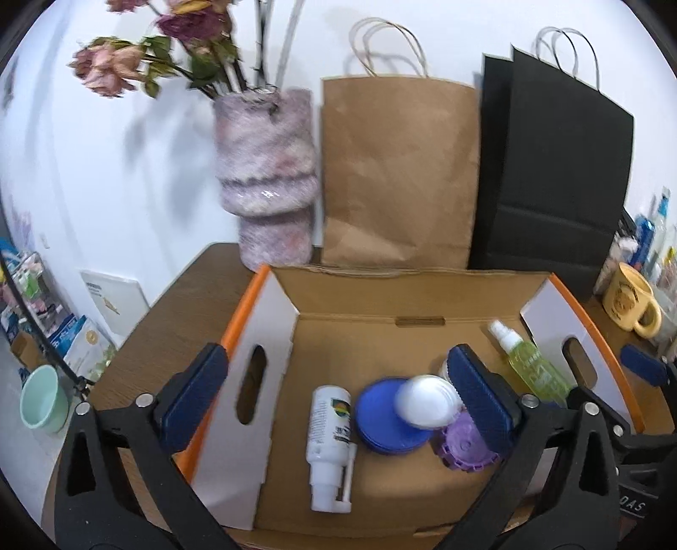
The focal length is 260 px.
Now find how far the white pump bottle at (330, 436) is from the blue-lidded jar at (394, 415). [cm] 5.2 centimetres
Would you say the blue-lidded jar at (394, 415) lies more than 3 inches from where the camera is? yes
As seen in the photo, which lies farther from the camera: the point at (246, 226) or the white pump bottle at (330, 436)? the point at (246, 226)
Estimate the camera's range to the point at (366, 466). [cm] 14.6 centimetres
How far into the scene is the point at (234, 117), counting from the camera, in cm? 22.3 centimetres
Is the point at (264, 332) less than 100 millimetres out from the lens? no
